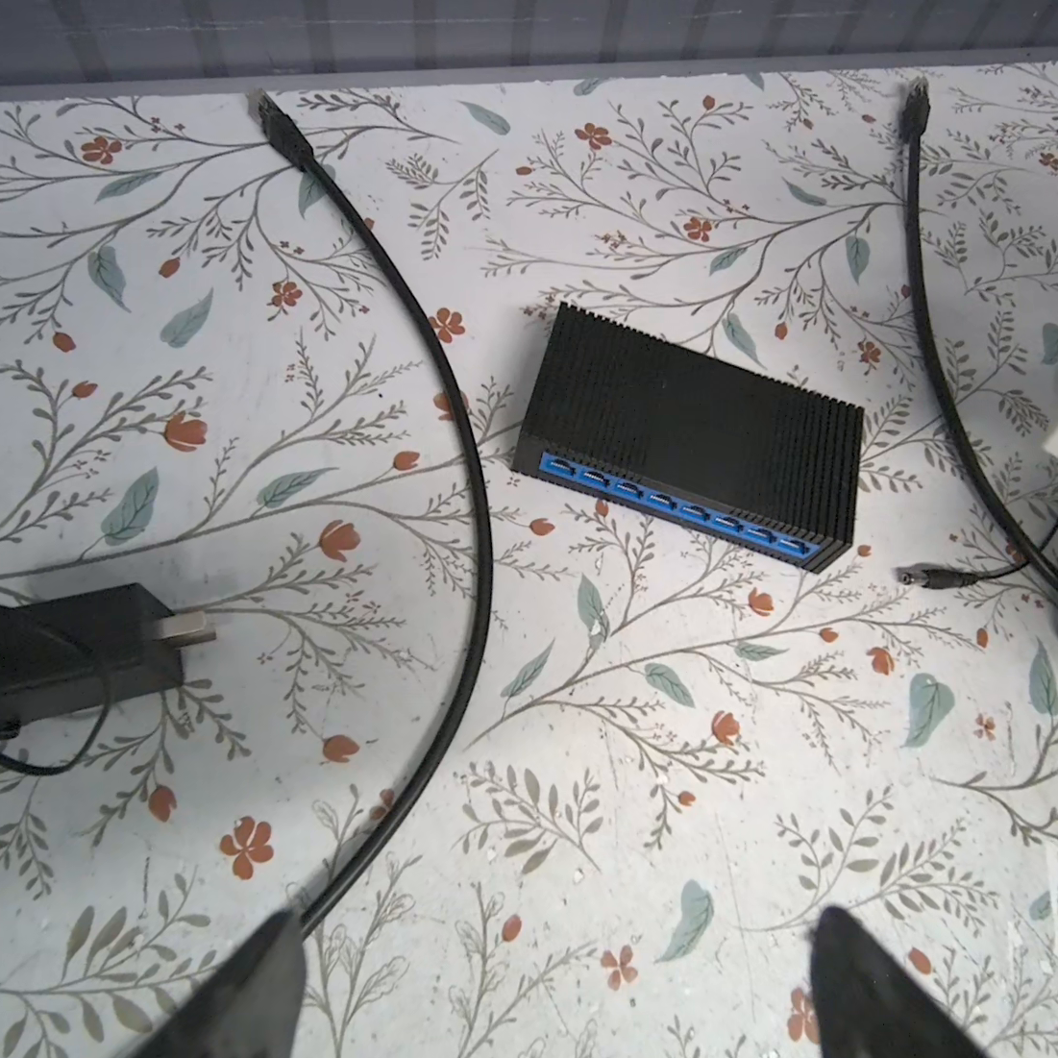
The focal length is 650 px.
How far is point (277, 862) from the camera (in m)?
0.21
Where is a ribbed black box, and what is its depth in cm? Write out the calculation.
Location: (662, 430)
Edges: (535, 386), (855, 494)
Apparent size = √((855 − 535)² + (494 − 386)²) = 338 px
Actual size ≈ 13.8 cm
Distance = focal length × actual size / apparent size = 650 × 13.8 / 338 = 26.5 cm
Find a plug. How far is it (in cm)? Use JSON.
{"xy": [28, 678], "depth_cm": 18.8}
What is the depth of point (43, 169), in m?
0.29
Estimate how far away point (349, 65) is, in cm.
36.3
